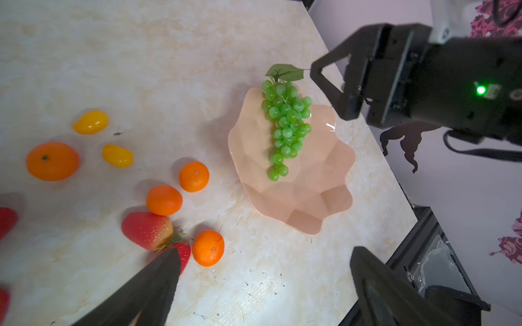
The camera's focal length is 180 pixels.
### Is the fruit bowl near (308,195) less than 10 centimetres away from the gripper tips or not?
No

### Is the strawberry near (147,228) less than 42 centimetres away from the gripper tips or not?
Yes

